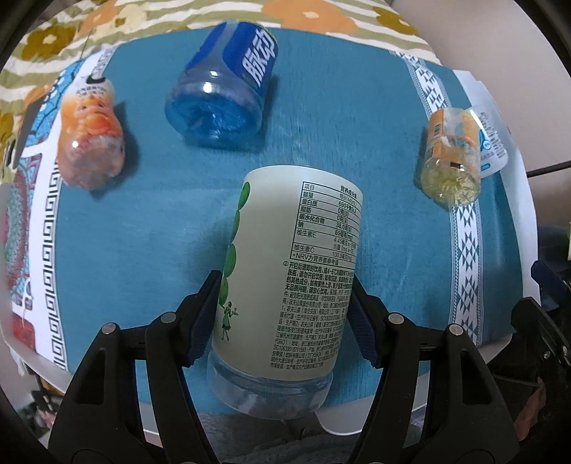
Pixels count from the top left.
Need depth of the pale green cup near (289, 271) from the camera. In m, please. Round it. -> 0.07
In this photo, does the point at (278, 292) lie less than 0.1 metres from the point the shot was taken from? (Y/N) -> Y
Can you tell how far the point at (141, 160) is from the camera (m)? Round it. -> 0.15
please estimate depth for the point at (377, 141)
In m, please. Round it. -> 0.18
